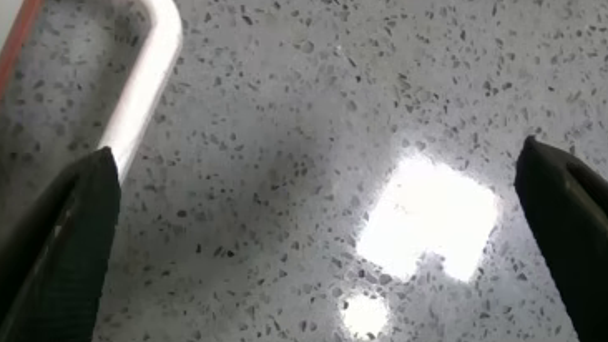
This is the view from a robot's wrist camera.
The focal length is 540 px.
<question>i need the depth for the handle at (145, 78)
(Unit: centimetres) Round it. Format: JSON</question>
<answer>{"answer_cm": 15}</answer>
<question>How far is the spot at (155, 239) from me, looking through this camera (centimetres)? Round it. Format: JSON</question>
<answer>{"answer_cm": 19}</answer>
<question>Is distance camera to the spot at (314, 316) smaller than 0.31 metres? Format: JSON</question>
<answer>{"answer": true}</answer>
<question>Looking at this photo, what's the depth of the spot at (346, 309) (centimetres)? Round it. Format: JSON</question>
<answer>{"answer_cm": 21}</answer>
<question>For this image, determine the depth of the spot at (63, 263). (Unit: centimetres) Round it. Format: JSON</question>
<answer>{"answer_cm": 9}</answer>
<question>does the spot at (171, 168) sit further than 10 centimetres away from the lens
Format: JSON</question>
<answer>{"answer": true}</answer>
